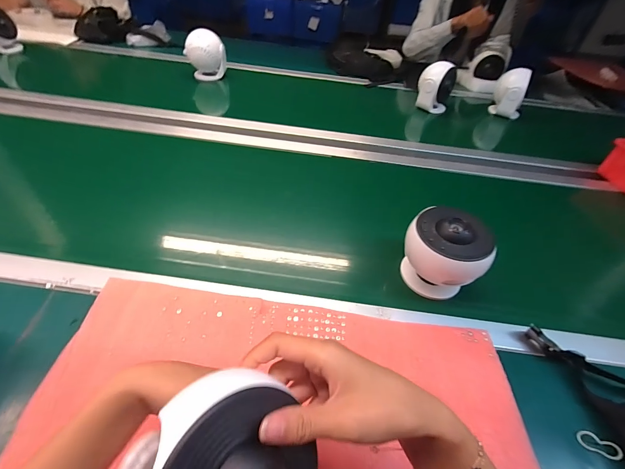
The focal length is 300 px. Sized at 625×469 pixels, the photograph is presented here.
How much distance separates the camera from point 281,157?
5.002 feet

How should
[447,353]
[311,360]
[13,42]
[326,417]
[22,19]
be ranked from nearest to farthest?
[326,417] < [311,360] < [447,353] < [13,42] < [22,19]

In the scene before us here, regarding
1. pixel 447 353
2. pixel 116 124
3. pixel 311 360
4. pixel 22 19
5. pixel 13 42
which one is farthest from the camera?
pixel 22 19

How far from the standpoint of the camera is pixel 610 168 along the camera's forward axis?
0.783 metres

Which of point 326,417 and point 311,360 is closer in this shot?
point 326,417

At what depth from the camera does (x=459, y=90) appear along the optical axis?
3.993ft

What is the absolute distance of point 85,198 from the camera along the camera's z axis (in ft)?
4.067

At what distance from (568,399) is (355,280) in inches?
46.00

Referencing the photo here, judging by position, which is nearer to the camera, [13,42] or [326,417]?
[326,417]

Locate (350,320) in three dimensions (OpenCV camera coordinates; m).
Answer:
(0.051, 0.116, 0.413)

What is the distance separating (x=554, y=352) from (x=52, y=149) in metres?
1.514

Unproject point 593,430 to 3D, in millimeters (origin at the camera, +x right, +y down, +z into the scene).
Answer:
(317, 221, 342)

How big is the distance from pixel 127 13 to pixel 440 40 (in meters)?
1.441

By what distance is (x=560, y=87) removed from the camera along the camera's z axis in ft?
4.066

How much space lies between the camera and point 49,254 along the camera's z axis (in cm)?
123.1

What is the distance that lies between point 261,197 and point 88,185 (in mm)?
729

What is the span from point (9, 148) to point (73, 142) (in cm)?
18.3

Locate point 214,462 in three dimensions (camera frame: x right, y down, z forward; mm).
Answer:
(-50, 117, 157)

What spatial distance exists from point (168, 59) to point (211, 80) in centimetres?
39.7

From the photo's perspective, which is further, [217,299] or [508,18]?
[508,18]

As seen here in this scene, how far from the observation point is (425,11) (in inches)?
50.75

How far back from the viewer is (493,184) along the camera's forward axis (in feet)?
4.081

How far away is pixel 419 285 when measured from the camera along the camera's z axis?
47.1 cm
